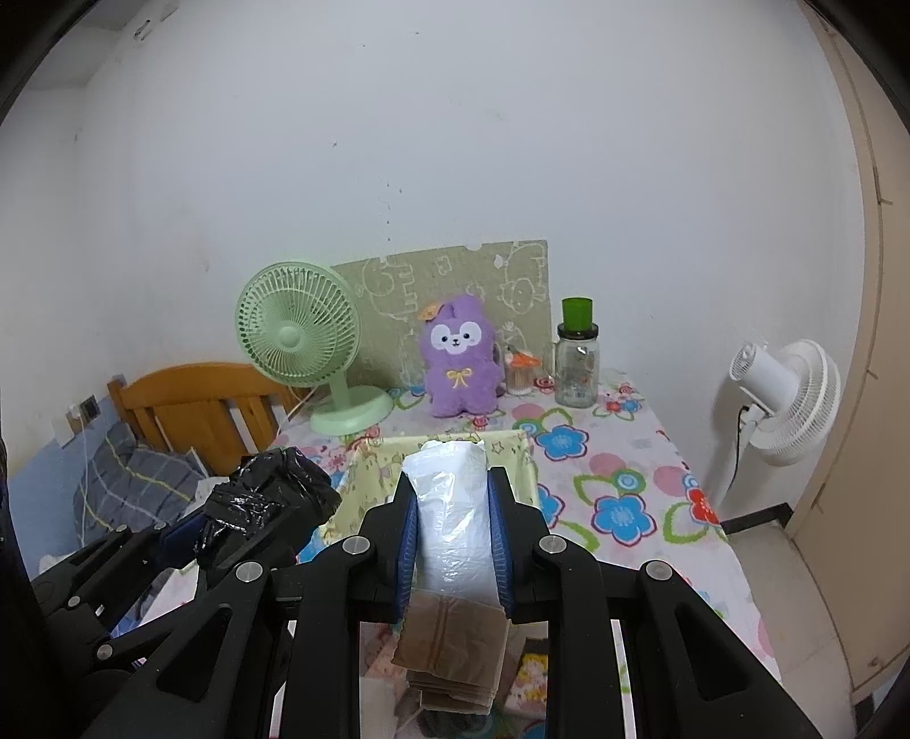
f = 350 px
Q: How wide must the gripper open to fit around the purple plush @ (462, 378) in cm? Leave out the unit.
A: 12
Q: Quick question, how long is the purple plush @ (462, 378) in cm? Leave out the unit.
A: 22
